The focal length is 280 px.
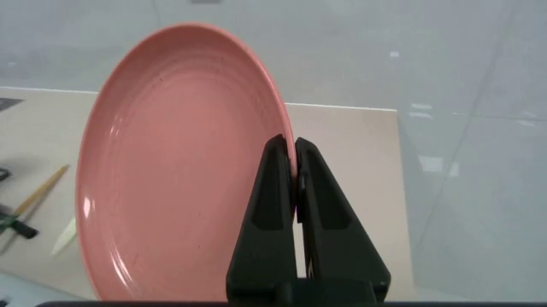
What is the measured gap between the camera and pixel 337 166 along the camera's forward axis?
21.27 inches

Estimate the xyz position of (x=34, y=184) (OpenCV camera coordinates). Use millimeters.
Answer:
(-513, 69, 600)

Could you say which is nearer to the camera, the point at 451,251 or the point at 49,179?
the point at 49,179

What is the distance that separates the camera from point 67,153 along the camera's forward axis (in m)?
0.689

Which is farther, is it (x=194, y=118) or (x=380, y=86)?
(x=380, y=86)

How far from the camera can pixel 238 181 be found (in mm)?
161

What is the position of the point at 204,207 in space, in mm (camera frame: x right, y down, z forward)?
(-41, 34, 173)

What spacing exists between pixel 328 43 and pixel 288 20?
0.107 metres

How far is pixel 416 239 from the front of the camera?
95.3 centimetres

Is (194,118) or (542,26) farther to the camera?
(542,26)

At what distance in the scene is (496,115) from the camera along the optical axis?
0.627 m

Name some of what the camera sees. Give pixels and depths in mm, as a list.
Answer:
- counter (350, 146): 589 mm

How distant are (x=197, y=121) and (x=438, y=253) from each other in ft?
3.564

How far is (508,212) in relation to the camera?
2.561 feet

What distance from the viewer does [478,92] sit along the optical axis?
1.997 feet

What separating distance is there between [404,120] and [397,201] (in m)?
0.318

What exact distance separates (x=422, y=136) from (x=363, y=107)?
0.561 feet

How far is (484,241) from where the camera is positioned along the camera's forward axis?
86.9cm
